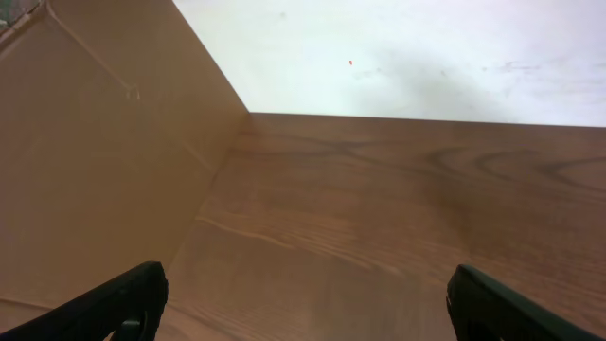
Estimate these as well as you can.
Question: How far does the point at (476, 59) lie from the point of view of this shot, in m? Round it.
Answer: About 0.53 m from the camera.

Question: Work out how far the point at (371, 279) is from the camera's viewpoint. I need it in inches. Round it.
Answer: Roughly 22 in from the viewpoint.

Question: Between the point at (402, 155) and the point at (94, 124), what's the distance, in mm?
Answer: Straight line: 609 mm.

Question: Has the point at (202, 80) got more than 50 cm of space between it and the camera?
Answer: Yes

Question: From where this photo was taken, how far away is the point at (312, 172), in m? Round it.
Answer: About 0.73 m.

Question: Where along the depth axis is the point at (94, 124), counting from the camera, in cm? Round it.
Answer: The camera is 55 cm from the point at (94, 124).

